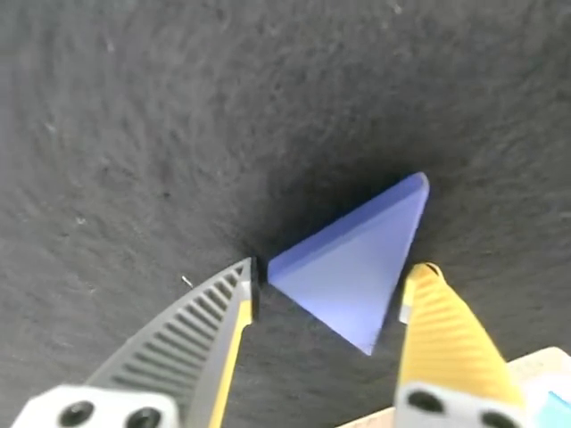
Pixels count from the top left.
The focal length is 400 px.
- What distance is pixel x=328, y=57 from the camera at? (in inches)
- 3.1 inches or so.
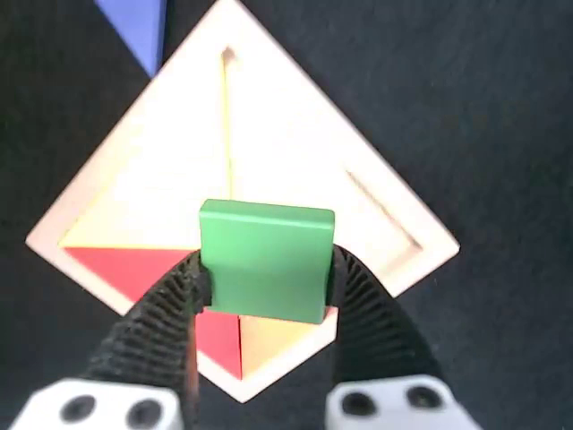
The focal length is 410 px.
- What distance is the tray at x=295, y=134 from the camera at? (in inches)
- 5.9 inches or so.
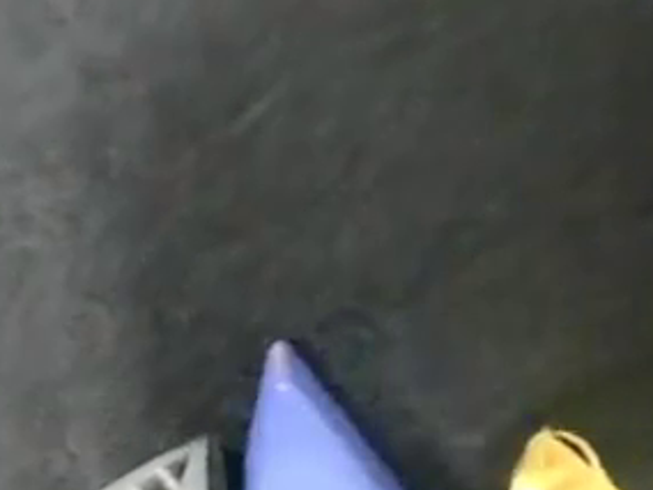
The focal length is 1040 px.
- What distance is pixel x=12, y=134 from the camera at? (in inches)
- 3.4 inches or so.
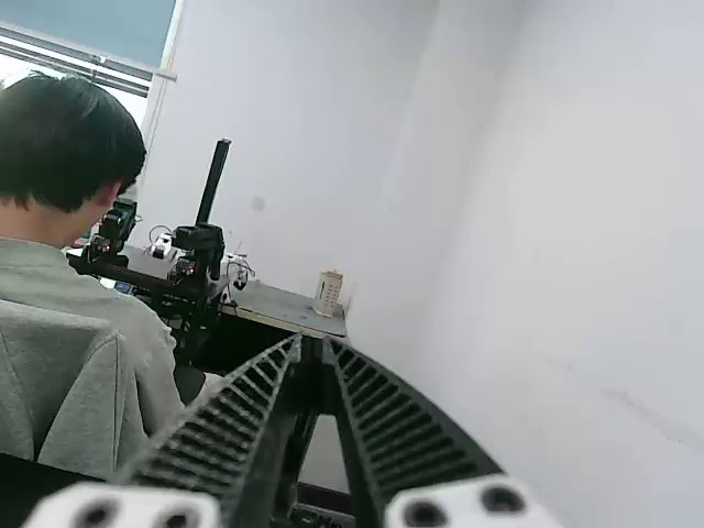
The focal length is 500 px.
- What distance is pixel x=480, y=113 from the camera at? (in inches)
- 68.8 inches or so.
